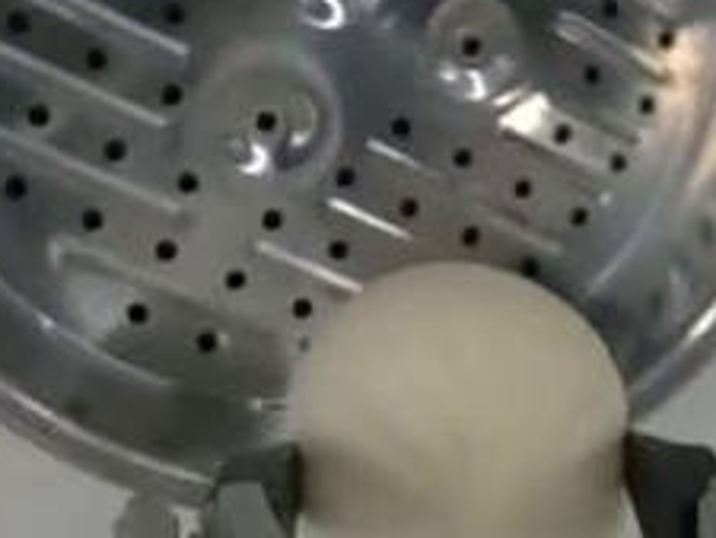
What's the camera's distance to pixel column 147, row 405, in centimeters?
Around 31.4 centimeters.

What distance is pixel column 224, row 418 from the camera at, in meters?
Around 0.325 meters.

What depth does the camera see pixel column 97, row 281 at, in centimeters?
Around 33.9 centimeters.

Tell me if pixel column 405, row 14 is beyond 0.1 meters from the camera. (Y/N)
Y.

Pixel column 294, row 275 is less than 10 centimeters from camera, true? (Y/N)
N.

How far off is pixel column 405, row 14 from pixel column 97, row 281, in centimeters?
Around 13.0 centimeters.

